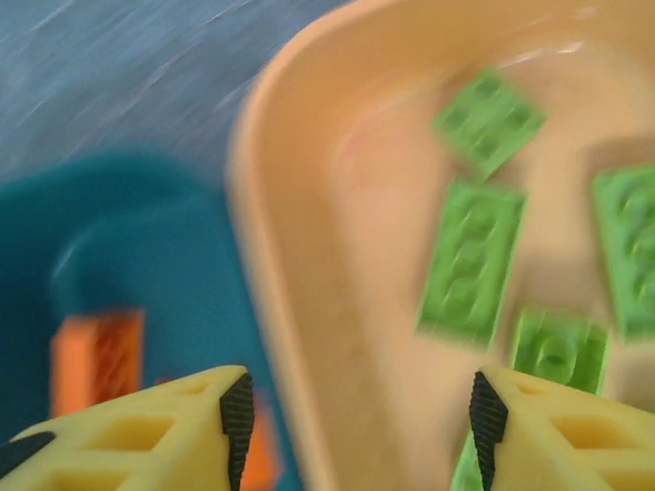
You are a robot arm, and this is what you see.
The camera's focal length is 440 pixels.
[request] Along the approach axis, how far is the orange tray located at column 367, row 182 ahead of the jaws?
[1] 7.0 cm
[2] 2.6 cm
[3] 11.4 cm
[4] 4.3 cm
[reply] 3
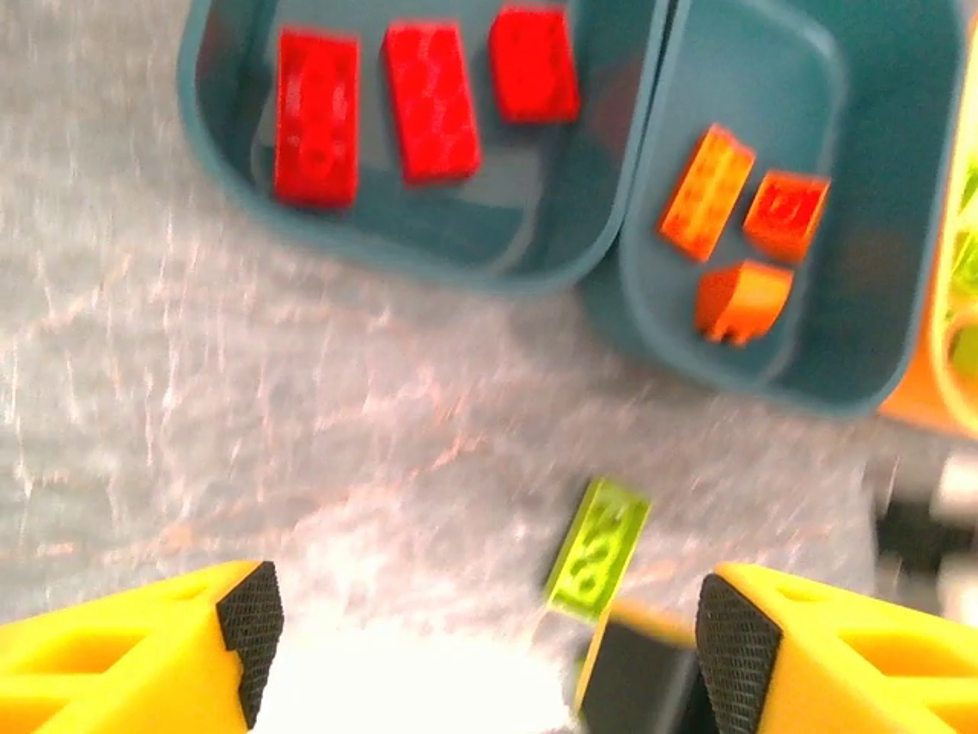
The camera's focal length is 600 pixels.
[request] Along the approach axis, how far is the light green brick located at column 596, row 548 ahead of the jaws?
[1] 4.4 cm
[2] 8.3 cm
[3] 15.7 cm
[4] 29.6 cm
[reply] 3
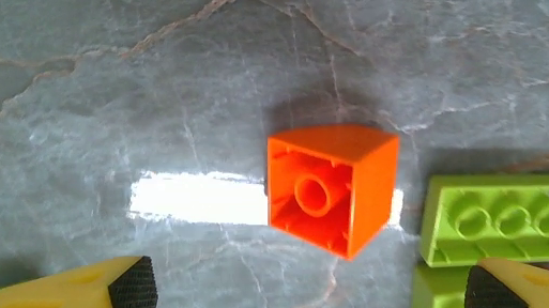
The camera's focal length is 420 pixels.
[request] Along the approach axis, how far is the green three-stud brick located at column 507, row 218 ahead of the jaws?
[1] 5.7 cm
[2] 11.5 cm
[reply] 1
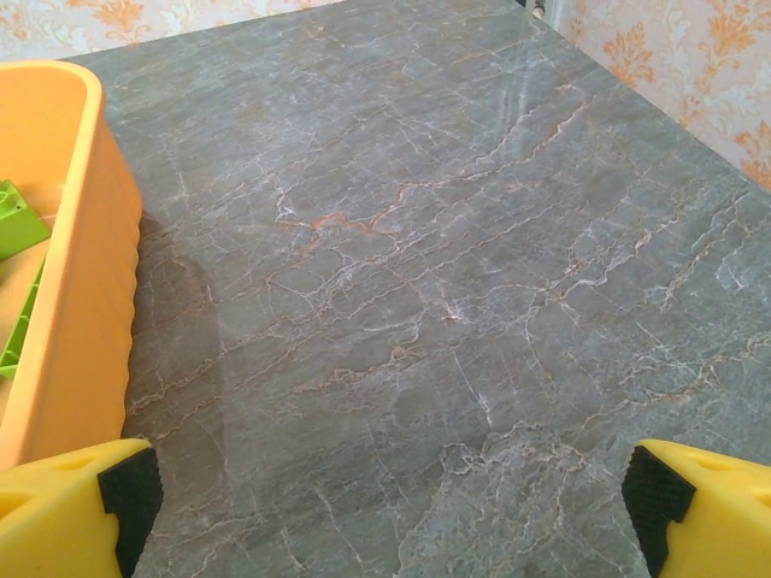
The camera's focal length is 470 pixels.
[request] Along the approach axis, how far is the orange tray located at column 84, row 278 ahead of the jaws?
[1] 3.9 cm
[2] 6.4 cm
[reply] 2
